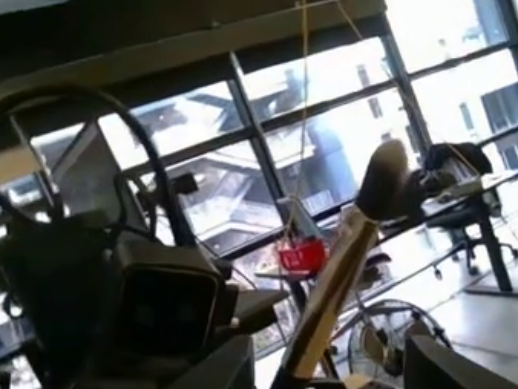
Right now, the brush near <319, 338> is 0.6 centimetres from the gripper tips.
